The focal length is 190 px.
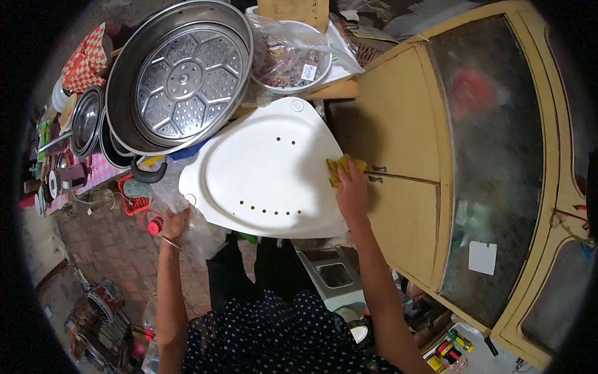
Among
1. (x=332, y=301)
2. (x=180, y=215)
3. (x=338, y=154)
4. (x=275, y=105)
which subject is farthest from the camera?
(x=332, y=301)

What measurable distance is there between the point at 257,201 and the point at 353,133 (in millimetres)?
622

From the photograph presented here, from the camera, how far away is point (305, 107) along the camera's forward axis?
0.431 metres

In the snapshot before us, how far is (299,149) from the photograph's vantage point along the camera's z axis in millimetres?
479

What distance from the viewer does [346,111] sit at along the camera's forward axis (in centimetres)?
90.4

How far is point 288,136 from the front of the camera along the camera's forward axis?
46.5cm

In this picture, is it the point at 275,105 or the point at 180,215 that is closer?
the point at 180,215

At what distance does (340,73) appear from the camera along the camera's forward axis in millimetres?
446

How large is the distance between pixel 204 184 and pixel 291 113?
0.896 ft

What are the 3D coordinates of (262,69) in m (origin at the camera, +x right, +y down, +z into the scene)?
(-0.112, -0.289, 0.360)

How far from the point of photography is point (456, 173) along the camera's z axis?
41.4cm

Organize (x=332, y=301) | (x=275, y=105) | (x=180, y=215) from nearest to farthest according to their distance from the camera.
1. (x=180, y=215)
2. (x=275, y=105)
3. (x=332, y=301)

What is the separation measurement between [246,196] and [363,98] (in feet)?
2.183

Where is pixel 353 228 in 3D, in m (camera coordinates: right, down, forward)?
(0.091, 0.072, 0.408)

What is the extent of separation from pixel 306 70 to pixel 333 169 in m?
0.262

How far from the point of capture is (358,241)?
394 millimetres

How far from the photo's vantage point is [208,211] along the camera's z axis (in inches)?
16.26

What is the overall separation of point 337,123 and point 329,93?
445 millimetres

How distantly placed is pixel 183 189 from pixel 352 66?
498 millimetres

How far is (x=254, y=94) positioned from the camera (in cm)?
35.8

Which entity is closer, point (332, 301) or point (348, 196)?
point (348, 196)

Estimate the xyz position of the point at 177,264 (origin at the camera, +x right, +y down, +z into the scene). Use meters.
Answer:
(-0.276, 0.140, 0.304)

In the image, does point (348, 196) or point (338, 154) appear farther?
point (338, 154)
